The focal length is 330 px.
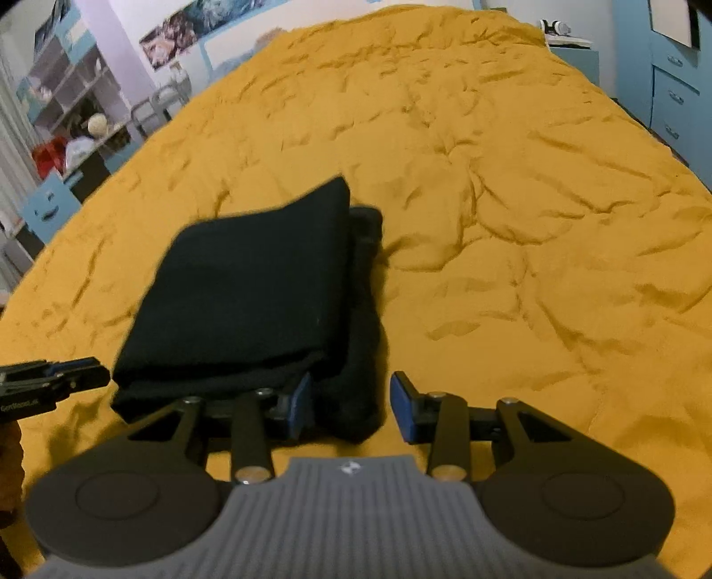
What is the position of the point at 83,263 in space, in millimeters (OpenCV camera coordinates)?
(-615, -86, 571)

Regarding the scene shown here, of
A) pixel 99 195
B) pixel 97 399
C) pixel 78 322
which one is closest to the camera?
pixel 97 399

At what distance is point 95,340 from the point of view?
0.37m

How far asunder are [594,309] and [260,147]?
2.032 ft

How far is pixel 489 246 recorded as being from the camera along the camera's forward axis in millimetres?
259

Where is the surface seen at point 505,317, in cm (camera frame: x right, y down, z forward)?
(10.1, 1.1, 21.2)

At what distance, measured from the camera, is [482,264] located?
0.25m

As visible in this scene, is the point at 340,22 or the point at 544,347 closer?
the point at 544,347

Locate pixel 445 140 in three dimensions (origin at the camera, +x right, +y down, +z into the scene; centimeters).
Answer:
(11.8, -21.2, 39.5)

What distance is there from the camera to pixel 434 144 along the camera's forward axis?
0.38m

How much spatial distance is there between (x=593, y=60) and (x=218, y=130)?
65.33 inches

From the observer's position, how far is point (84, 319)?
41.9 cm

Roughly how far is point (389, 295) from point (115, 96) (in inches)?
108.09

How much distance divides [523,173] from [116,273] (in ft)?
2.01

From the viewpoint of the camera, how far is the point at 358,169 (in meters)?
0.39

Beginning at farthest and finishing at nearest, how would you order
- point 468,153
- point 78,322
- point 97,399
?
point 78,322, point 468,153, point 97,399

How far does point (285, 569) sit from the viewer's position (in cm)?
4.1

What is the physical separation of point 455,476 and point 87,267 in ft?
2.54

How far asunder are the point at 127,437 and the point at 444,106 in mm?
589

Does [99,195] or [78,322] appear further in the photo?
[99,195]

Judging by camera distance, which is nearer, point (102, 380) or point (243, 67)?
point (102, 380)

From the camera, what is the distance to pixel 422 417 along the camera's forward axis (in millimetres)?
94

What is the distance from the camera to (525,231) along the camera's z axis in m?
0.26
